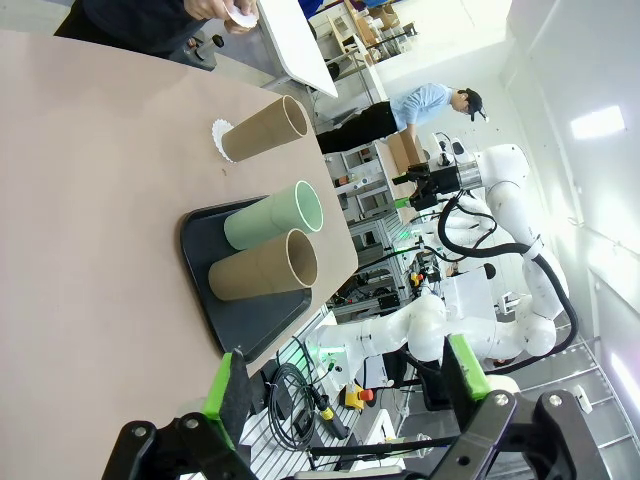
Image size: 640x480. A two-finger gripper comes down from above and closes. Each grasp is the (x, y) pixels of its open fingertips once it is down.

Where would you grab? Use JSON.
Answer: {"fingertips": [[268, 236], [290, 295]]}

